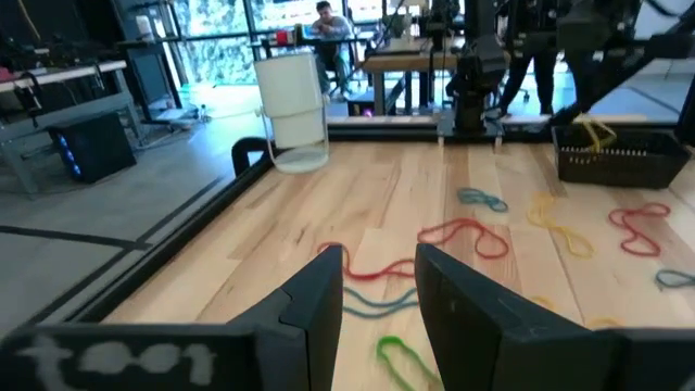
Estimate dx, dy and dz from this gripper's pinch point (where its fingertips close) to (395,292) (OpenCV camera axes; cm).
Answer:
(3.6, 7.5, 24.2)

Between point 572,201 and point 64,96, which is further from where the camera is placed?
point 64,96

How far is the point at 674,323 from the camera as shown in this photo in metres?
0.291

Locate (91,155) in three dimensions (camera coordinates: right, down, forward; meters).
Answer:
(-2.136, -0.357, 2.884)

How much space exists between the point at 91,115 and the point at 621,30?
3588 mm

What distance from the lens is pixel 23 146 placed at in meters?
2.667

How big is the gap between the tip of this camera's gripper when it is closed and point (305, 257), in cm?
31.7

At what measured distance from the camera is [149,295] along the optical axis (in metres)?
0.378

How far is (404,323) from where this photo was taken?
0.317m

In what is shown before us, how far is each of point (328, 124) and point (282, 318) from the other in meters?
0.804

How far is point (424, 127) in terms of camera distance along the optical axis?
2.466 ft

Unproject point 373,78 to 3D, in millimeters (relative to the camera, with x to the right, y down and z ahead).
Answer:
(136, -700, 2046)

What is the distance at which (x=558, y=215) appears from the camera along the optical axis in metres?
0.446

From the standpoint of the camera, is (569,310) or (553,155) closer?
(569,310)

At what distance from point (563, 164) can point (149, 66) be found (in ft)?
15.564

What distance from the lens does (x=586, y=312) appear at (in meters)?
0.309

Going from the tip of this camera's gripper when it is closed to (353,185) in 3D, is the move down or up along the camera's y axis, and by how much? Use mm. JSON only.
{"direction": "up", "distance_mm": 42}

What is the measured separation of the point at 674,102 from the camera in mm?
3180

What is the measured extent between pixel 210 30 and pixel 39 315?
12.432 ft

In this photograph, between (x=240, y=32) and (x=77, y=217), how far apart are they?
2899 millimetres

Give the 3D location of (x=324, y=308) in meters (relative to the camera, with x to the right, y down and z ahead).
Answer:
(-0.005, 0.022, 0.069)

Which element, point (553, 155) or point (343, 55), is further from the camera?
point (343, 55)

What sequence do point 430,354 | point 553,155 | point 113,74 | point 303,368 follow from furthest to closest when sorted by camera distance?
1. point 113,74
2. point 553,155
3. point 430,354
4. point 303,368

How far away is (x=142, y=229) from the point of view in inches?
84.83

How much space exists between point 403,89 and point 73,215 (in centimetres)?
265.2

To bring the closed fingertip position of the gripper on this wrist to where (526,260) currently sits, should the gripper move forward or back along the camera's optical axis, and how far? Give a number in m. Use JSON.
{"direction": "forward", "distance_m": 0.268}

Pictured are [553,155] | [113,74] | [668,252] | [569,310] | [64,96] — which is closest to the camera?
[569,310]
